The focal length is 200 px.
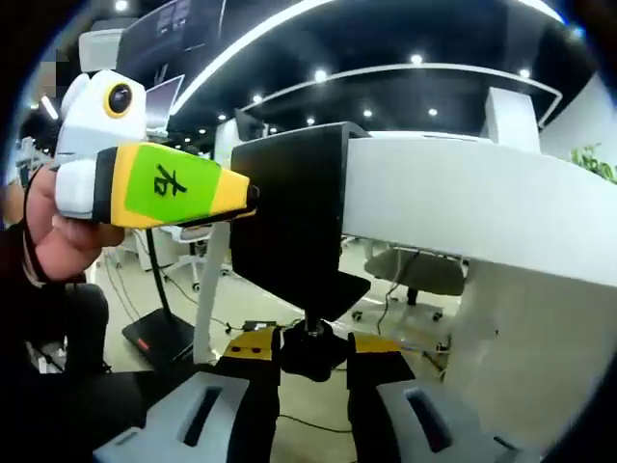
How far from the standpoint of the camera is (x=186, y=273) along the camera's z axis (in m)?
1.469

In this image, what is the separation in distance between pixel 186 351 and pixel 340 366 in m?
0.685

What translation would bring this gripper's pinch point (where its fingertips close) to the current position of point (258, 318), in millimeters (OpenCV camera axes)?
(-357, 451, 959)

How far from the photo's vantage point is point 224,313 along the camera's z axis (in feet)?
3.530

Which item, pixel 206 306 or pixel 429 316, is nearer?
pixel 206 306

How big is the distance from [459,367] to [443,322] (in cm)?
60.4

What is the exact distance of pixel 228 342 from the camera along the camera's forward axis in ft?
2.757

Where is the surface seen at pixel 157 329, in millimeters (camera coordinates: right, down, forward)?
(-794, 481, 690)

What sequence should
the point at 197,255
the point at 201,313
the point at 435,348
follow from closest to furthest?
the point at 201,313 → the point at 435,348 → the point at 197,255

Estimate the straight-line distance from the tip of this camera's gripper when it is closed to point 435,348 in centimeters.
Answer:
107.0

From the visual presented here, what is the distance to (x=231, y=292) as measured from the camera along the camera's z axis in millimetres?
1344

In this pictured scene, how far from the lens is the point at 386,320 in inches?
43.67

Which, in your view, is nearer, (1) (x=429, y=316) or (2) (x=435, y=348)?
(2) (x=435, y=348)

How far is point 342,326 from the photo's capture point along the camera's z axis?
1064 mm

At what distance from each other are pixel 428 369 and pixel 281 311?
2.978ft

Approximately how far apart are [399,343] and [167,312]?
1.184 m

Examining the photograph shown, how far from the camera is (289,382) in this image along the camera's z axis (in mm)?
658

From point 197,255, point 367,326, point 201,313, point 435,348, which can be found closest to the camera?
point 201,313

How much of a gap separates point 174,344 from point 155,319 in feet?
0.818

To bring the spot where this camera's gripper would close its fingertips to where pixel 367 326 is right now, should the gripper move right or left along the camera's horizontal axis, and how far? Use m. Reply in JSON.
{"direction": "right", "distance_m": 0.277}

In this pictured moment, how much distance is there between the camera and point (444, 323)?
101.4 centimetres

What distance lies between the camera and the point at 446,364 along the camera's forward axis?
677mm

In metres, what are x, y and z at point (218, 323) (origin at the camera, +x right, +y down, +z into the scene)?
(-0.563, 0.517, 0.975)

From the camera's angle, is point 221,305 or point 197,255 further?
point 197,255

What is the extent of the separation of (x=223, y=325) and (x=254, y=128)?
6.361 feet

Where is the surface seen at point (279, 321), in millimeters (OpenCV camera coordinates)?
(-222, 514, 1081)
